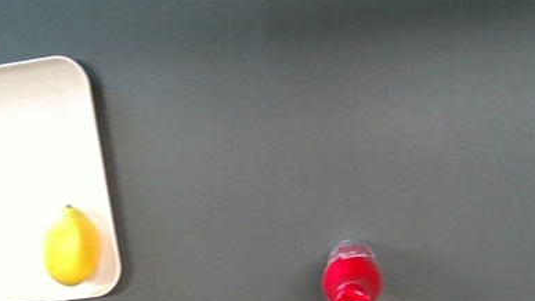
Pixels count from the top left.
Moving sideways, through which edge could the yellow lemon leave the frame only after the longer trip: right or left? Right
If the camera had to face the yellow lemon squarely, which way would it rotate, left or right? Left
